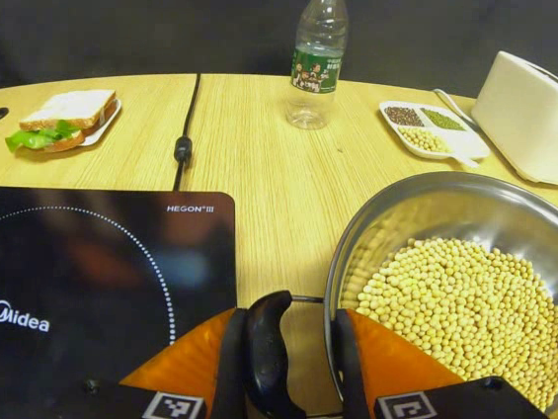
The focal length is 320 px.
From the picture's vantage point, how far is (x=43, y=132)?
0.309 meters

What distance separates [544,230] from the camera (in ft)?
0.699

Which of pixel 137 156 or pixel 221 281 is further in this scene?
pixel 137 156

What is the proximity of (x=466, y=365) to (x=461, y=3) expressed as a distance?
0.744 metres

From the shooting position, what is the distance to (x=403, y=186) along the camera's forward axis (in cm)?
21.2

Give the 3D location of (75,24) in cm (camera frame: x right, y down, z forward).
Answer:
(-42.0, -40.5, 43.0)

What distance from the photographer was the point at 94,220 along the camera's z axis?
0.205 metres

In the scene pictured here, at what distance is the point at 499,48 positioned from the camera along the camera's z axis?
0.549 m

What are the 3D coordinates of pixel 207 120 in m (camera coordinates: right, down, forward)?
(-0.103, -0.143, 0.427)

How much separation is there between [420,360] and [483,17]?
2.623 feet

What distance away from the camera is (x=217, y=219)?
0.736 feet

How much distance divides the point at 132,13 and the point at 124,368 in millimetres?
633

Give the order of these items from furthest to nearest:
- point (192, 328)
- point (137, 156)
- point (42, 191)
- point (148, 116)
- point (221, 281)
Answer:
point (148, 116) > point (137, 156) > point (42, 191) > point (221, 281) > point (192, 328)

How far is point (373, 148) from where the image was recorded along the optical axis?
40.8cm

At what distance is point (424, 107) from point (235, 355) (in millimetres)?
551

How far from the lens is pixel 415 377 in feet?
0.267

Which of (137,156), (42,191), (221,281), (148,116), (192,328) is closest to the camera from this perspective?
(192,328)

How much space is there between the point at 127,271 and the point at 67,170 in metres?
0.237

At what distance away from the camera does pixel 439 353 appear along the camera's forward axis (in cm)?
16.9

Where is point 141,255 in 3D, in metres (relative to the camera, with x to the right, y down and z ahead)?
(-0.089, 0.036, 0.191)

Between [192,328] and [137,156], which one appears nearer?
[192,328]

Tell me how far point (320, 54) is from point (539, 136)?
347 mm
